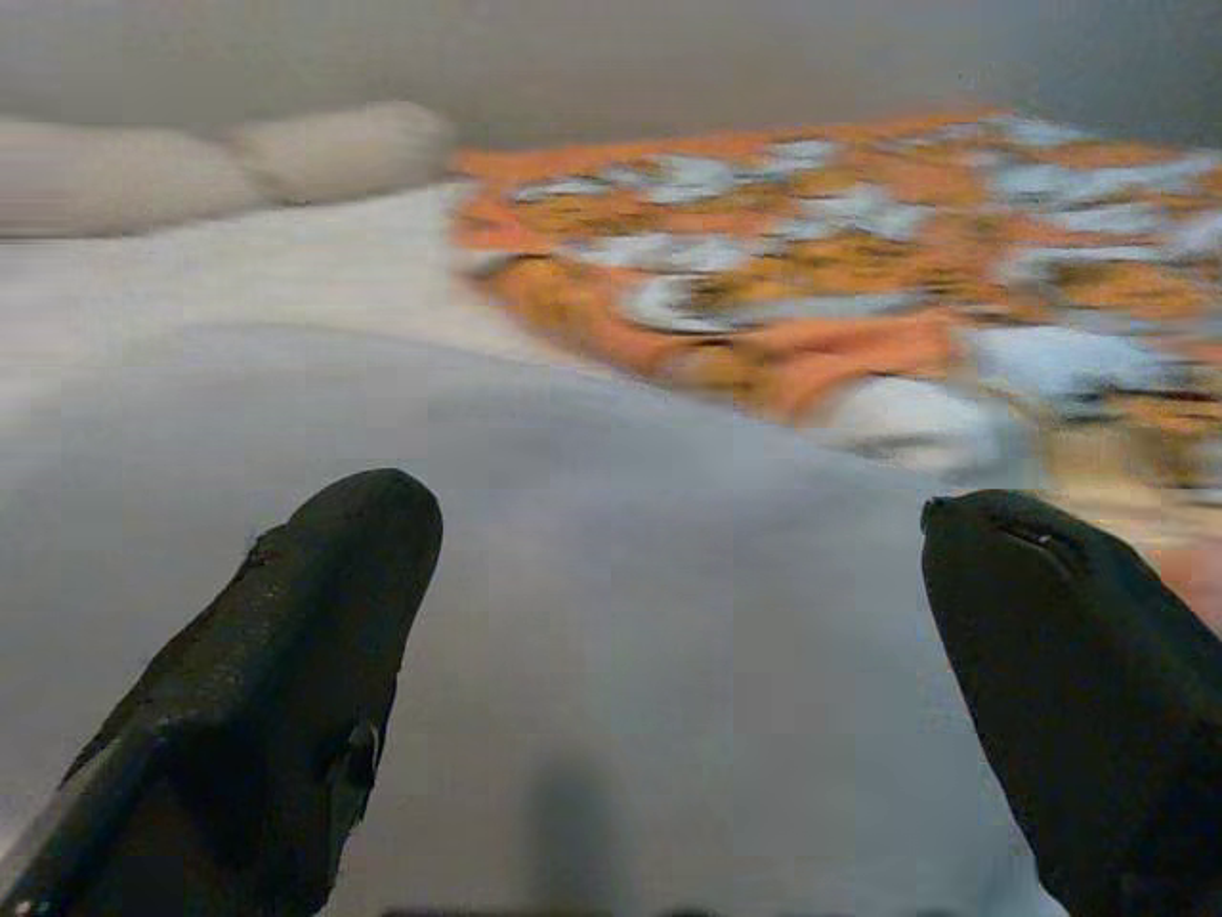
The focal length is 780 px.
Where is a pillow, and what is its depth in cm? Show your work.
Location: (367, 151)
Endpoints: (250, 169), (452, 137)
Span in pixels = sqrt((452 - 250)^2 + (169 - 137)^2) = 205 px
Actual span ≈ 25.0 cm
Depth = focal length * actual span / span in pixels = 780 * 25.0 / 205 = 95.1 cm
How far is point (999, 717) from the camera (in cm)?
8.4
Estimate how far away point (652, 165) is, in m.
0.962
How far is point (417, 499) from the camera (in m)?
0.098
